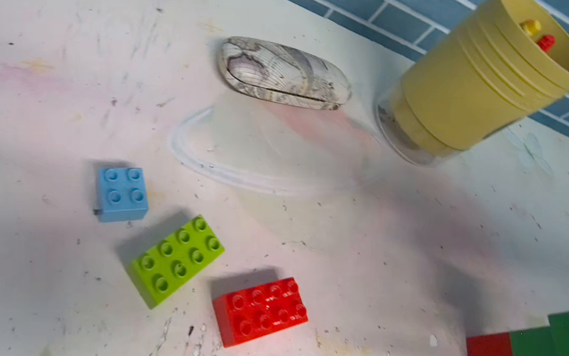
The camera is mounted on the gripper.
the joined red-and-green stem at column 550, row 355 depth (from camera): 32 cm.
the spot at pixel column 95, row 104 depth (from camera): 27 cm.
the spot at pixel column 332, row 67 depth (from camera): 41 cm.
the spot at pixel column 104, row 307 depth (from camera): 21 cm.
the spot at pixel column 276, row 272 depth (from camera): 30 cm.
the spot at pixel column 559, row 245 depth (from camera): 58 cm.
